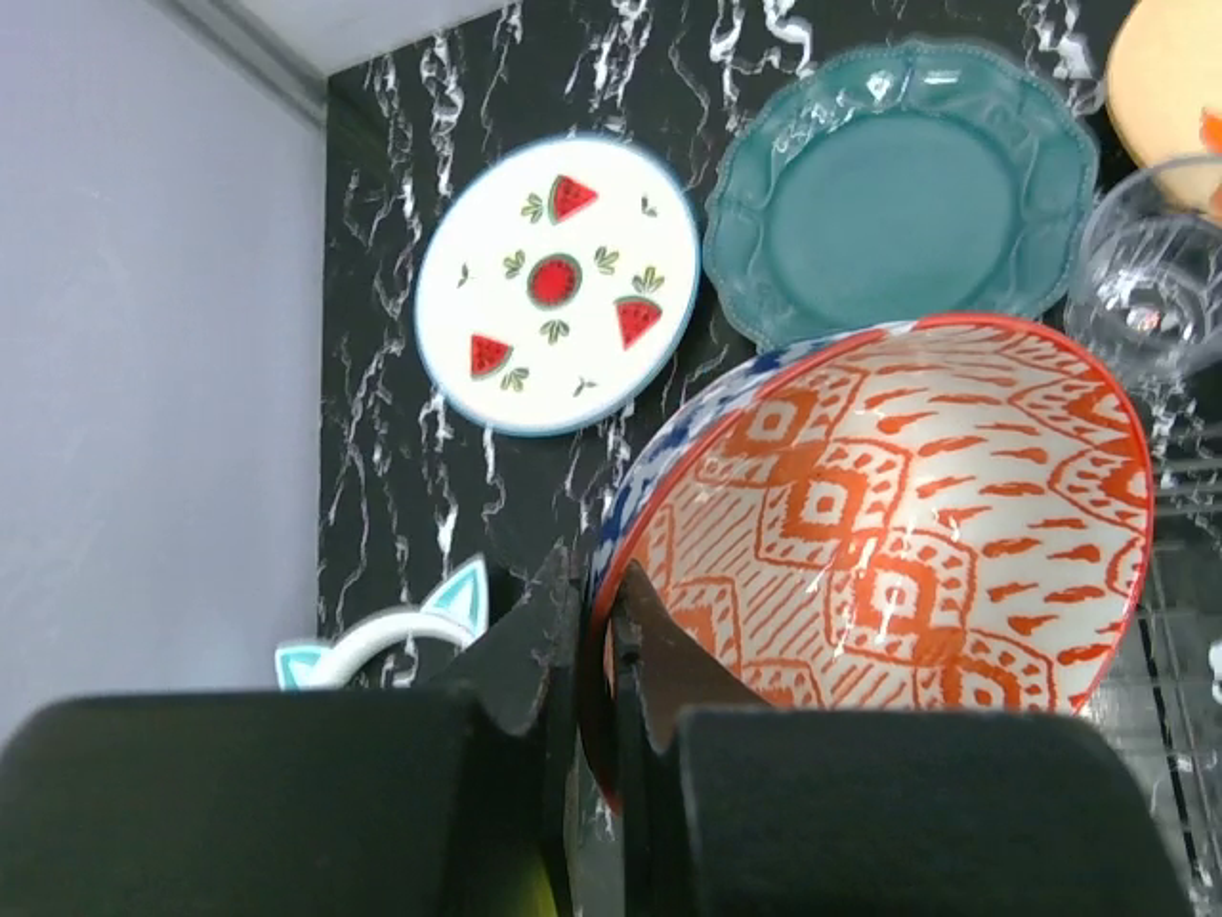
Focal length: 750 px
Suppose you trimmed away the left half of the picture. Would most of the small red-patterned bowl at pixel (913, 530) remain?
Yes.
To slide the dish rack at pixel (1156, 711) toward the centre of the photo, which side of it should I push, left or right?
Right.
